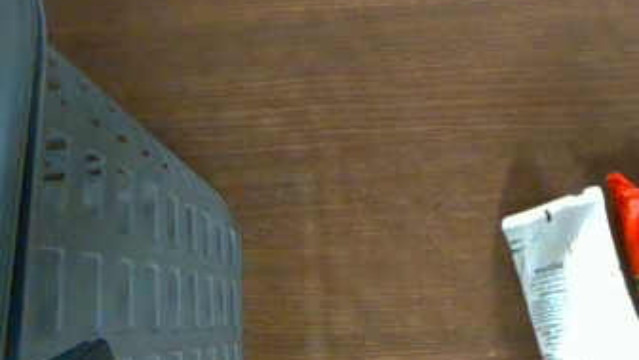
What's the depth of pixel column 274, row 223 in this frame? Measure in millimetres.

444 mm.

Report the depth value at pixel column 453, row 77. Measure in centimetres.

43 cm.

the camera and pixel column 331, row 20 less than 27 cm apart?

No.

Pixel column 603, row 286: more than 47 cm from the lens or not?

No.

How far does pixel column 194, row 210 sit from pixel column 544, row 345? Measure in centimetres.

22 cm.

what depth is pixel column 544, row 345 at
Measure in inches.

14 in.

